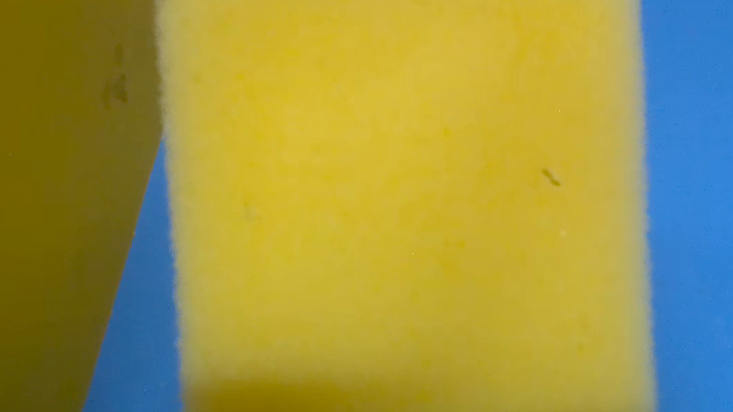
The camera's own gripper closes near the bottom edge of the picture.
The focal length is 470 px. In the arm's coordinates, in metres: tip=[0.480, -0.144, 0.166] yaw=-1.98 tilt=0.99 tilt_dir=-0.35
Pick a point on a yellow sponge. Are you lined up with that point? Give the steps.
Yellow sponge: pixel (404, 85)
Where the gripper would land if lowered straight down: (422, 411)
Error right in the image ≈ 0.003 m
Error up in the image ≈ 0.035 m
Image right, in the arm's axes = (cos(yaw), sin(yaw)) = (cos(-1.98), sin(-1.98)) = (-0.398, -0.917)
Image up, in the arm's axes = (-sin(yaw), cos(yaw)) = (0.917, -0.398)
Move = error right × image right + error up × image up = 0.003 × (-0.398, -0.917) + 0.035 × (0.917, -0.398) = (0.031, -0.017) m
Target = tip + move = (0.480, -0.144) + (0.031, -0.017) = (0.511, -0.161) m
Distance to move = √(0.031² + (-0.017)²) = 0.035 m
Lined up (within 0.02 m)? 0.035 ≥ 0.02, so no
